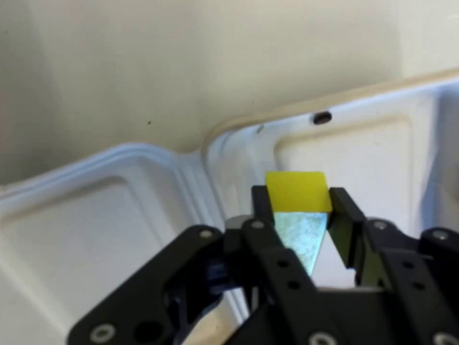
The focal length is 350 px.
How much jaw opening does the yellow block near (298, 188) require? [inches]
1.1
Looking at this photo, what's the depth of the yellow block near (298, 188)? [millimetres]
165
